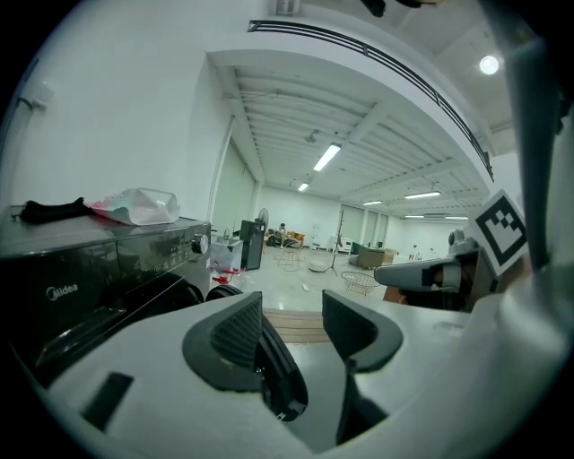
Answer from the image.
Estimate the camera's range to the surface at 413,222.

4.80 m

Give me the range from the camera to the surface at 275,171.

4.69 m

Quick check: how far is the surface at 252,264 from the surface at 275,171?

3.41 m

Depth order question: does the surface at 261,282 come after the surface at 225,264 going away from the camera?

yes

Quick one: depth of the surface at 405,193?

3.71 m

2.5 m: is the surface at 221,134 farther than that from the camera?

no

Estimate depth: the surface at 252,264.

2.78 m

